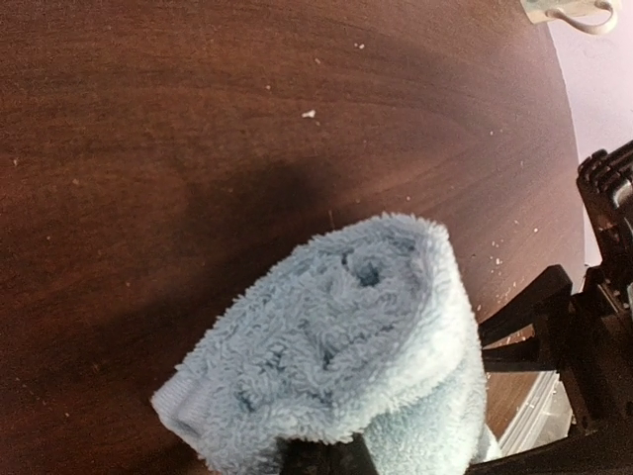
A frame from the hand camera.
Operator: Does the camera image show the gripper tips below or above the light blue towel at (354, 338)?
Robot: below
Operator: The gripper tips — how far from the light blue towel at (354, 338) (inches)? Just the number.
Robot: 1.4
